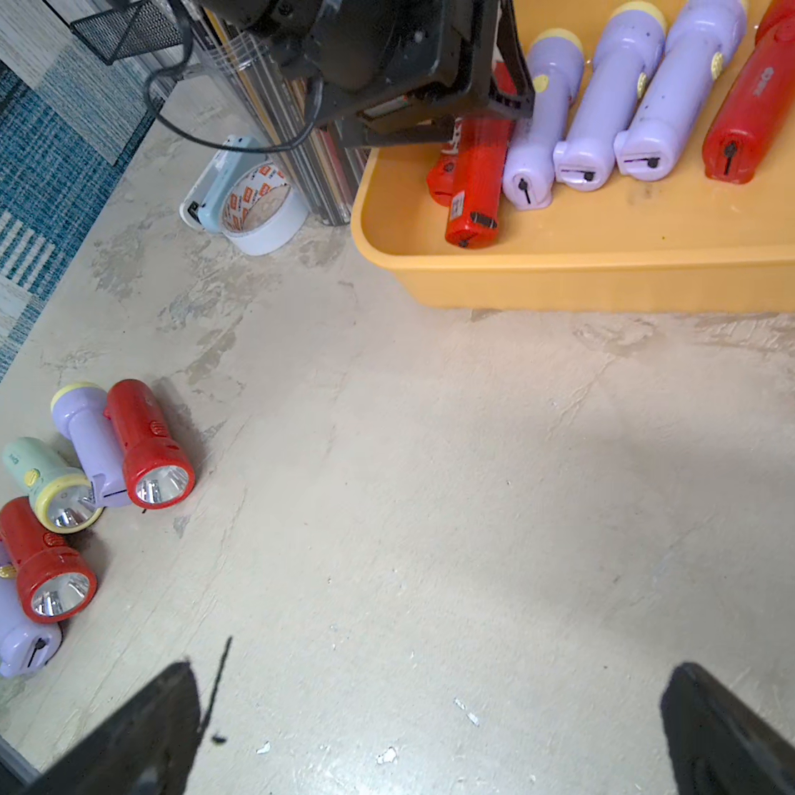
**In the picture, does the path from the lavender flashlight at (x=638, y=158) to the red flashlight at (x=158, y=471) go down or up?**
down

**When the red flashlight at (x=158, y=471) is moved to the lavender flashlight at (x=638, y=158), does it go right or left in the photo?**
right

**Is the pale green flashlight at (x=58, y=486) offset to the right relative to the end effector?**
no

